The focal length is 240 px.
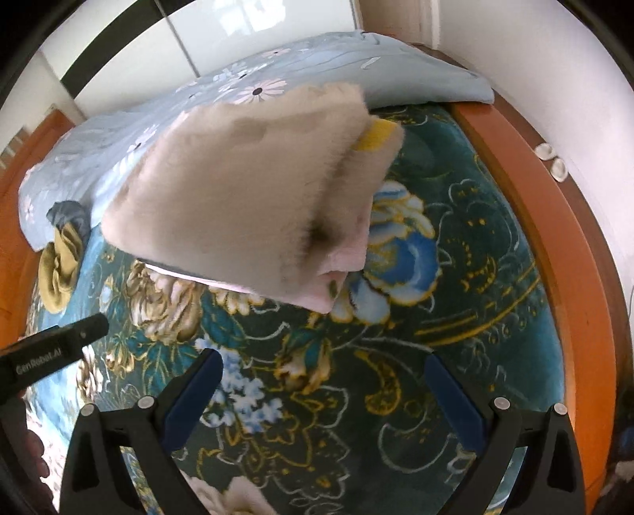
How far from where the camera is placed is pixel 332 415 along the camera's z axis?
0.664ft

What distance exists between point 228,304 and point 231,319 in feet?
0.068

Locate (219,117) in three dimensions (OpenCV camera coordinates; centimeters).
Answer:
(-10.5, -16.6, 19.3)

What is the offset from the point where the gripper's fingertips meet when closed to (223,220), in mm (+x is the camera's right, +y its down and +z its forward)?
(-60, -71, 5)

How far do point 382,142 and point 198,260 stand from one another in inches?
6.61

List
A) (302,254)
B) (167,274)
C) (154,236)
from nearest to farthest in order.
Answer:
(302,254) < (154,236) < (167,274)

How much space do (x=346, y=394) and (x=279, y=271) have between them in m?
0.145

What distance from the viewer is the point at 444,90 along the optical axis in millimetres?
310

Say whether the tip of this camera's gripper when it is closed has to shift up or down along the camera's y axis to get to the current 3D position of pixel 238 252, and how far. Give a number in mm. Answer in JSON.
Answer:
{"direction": "up", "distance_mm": 51}

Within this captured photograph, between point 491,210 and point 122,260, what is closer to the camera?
point 491,210

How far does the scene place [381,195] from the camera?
0.287 meters

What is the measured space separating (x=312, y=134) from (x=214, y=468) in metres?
0.338

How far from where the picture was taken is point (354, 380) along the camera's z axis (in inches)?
8.35

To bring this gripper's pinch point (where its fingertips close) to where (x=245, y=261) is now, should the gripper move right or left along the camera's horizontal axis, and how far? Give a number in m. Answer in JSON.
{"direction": "left", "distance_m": 0.043}

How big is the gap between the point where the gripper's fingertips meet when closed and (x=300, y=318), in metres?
0.124

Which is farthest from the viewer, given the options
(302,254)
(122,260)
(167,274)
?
(122,260)

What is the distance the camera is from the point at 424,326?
0.707 feet

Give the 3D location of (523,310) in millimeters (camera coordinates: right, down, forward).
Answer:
(217, 33, 195)

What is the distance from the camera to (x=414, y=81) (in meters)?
0.319

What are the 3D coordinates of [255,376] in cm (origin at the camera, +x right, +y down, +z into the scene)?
(-6.9, 10.2, 23.6)

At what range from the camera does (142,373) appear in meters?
0.265

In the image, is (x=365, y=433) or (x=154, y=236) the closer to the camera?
(x=154, y=236)

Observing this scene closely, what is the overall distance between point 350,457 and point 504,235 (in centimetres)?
29.7

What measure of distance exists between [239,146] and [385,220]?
0.179 m

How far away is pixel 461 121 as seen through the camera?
32.7 centimetres

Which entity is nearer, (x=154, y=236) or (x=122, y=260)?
(x=154, y=236)

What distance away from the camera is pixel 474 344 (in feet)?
0.643
